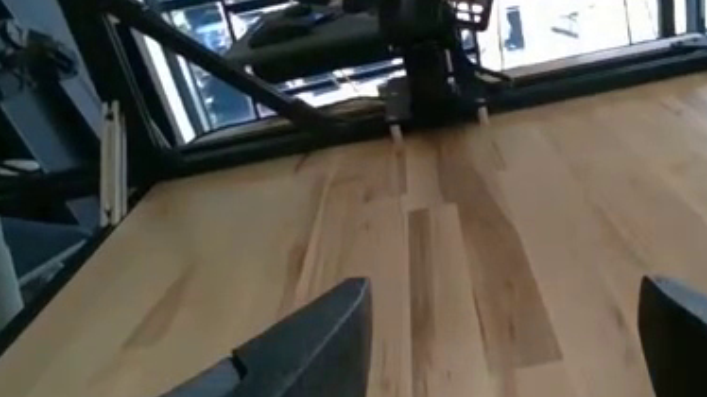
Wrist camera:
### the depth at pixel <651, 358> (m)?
0.094m from the camera.

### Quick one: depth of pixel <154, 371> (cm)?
Somewhere near 43.7cm.

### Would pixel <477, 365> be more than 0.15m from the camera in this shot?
Yes

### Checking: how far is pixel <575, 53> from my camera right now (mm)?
About 854mm from the camera.

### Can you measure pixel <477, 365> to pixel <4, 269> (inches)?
About 60.5in.

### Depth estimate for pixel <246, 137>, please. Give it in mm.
It's about 823mm away.

